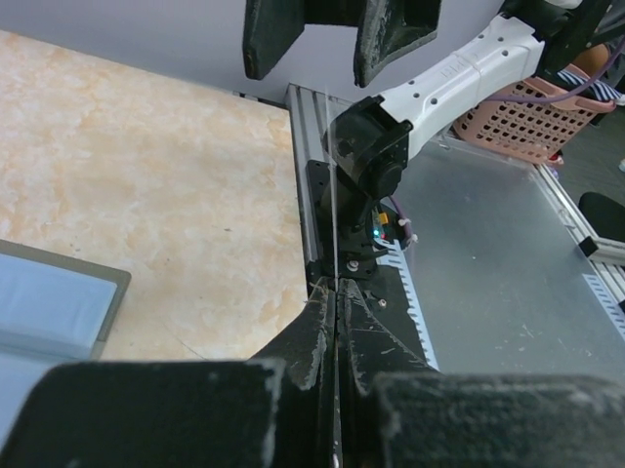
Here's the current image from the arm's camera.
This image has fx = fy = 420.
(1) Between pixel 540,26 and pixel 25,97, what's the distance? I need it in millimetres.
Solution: 578
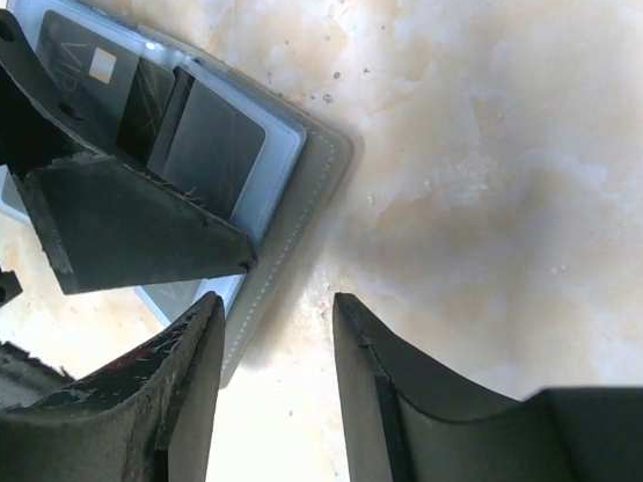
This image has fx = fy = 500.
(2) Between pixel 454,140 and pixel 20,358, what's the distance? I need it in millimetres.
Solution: 119
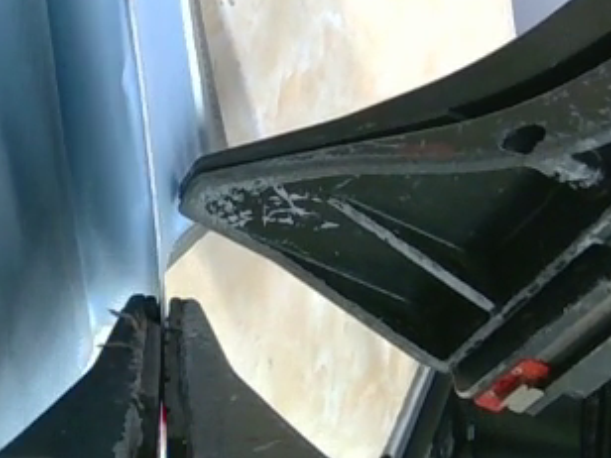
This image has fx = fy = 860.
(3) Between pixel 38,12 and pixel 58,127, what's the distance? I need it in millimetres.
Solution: 20
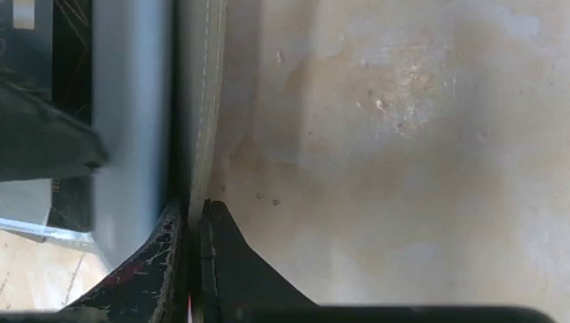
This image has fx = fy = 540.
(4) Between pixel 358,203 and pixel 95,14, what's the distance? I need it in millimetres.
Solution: 99
